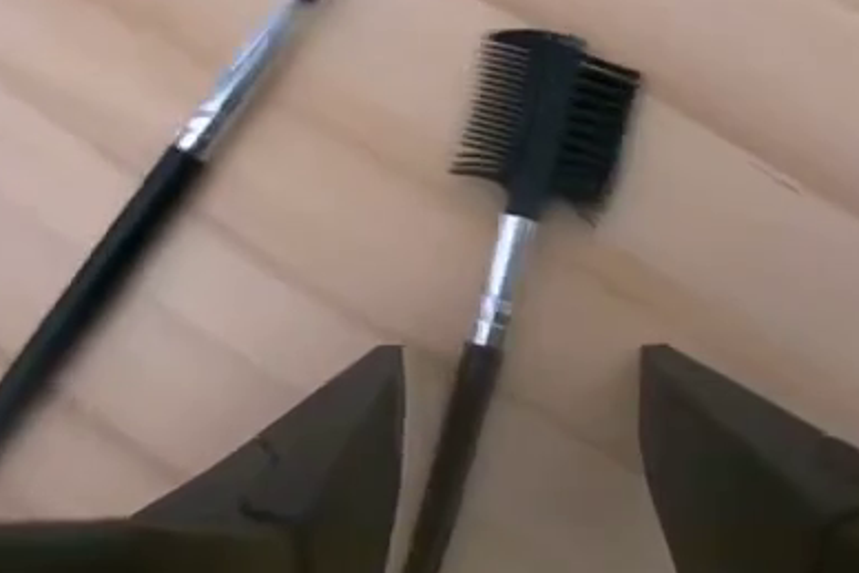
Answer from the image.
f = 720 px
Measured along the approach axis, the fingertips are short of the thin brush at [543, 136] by 0.8 cm.
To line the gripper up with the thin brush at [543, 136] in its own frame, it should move 0.2 cm right and 3.5 cm up.
